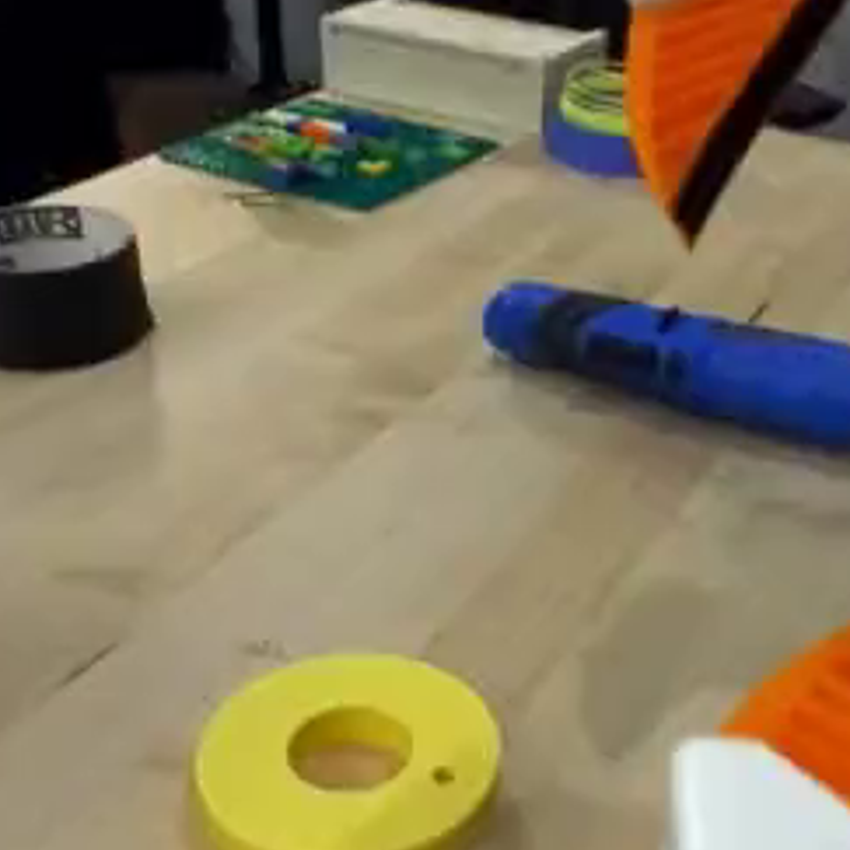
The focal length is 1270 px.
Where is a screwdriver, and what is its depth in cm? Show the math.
Pixel: (697, 365)
Opposite edges: (691, 415), (712, 316)
Size in the image = √((712 − 691)² + (415 − 316)²) = 101 px
Physical size ≈ 4.5 cm
Distance from the camera = focal length × physical size ÷ size in the image = 1270 × 4.5 ÷ 101 = 56.6 cm
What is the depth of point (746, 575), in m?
0.490
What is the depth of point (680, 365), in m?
0.569
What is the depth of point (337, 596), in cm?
45.9
